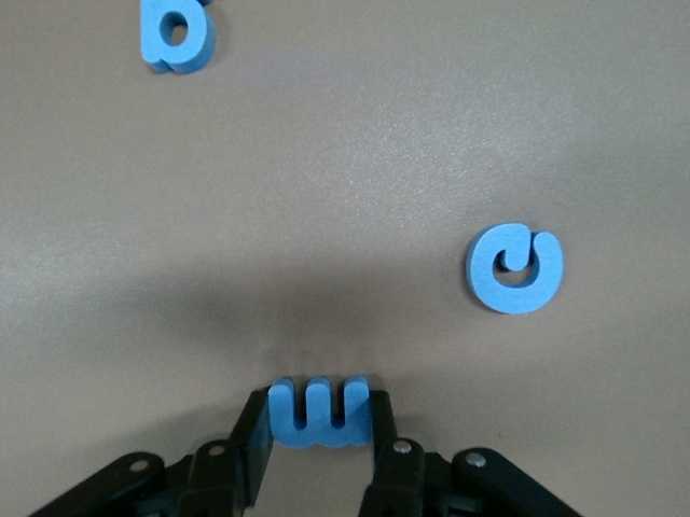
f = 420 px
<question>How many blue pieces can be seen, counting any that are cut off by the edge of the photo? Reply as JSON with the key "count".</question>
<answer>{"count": 3}</answer>
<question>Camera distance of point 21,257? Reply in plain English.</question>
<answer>The depth is 15.1cm.</answer>
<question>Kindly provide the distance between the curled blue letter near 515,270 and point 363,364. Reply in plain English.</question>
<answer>Somewhere around 6.1cm.</answer>
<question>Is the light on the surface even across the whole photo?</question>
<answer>No, the surface has soft shadows in some places and a pale sheen in others.</answer>
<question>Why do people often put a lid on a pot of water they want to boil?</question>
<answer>A lid keeps heat and steam in, so the water boils sooner.</answer>
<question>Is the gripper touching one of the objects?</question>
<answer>Yes, one of the objects is between the gripper's fingers.</answer>
